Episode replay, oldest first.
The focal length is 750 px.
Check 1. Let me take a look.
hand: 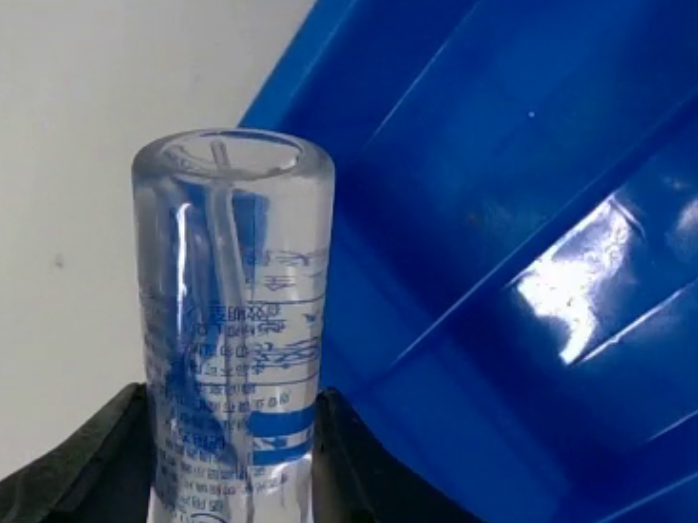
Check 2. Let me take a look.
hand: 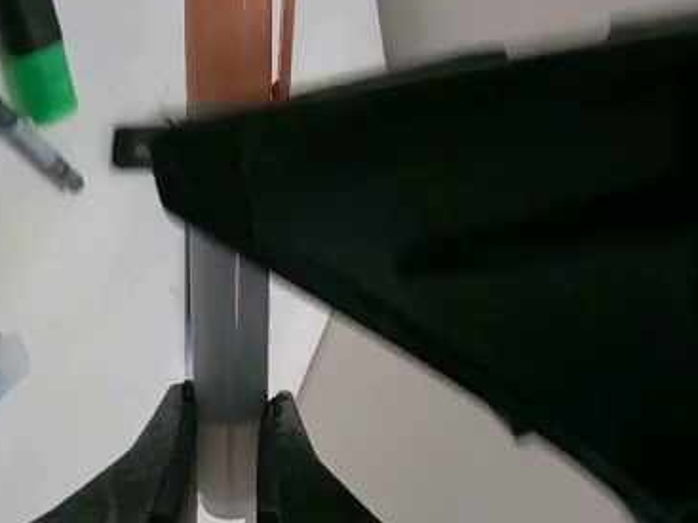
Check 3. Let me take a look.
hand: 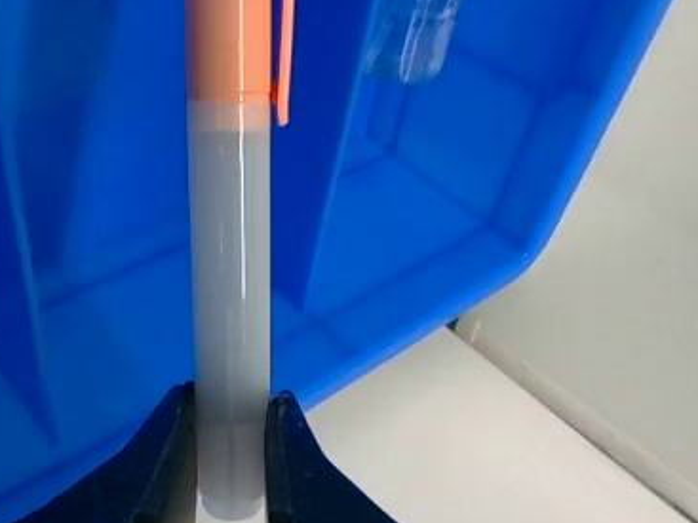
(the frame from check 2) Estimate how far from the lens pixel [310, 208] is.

About 9.9 cm.

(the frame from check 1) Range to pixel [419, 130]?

Around 29.9 cm.

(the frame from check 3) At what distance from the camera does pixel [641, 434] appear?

47.8 cm from the camera.

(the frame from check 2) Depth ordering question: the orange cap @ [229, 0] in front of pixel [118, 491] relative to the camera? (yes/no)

no

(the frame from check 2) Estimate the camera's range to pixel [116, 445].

Maybe 45.7 cm.

